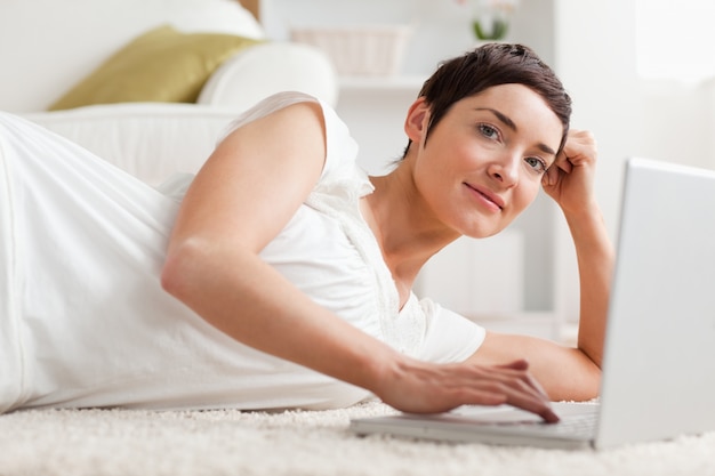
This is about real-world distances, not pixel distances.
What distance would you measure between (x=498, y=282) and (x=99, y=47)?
1725 millimetres

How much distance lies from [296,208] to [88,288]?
0.28 m

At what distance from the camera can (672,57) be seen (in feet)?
14.0

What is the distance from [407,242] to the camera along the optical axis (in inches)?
58.4

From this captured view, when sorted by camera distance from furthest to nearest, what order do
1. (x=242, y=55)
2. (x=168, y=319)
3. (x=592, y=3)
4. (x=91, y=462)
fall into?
(x=592, y=3)
(x=242, y=55)
(x=168, y=319)
(x=91, y=462)

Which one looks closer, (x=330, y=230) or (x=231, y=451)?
(x=231, y=451)

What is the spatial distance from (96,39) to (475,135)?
83.3 inches

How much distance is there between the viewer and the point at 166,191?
141cm

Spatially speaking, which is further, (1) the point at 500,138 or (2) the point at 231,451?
(1) the point at 500,138

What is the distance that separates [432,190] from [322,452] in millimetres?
592

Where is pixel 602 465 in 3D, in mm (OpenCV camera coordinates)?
(200, 185, 823)

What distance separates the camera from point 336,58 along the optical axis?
403cm

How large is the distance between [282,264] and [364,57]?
2.84 meters

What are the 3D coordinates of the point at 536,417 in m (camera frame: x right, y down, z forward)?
(0.18, 0.18, 1.03)

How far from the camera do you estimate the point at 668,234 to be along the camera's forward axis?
87 centimetres

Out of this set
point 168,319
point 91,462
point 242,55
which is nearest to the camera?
point 91,462

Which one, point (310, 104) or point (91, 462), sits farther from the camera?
point (310, 104)

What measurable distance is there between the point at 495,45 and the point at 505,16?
284 centimetres

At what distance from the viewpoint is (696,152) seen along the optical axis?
167 inches

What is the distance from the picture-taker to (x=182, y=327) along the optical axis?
1272 mm

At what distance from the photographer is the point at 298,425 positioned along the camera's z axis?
1.09 meters

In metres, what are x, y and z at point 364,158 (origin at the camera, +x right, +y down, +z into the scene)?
(0.03, -0.34, 4.30)

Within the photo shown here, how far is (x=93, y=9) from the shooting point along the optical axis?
3.20 metres
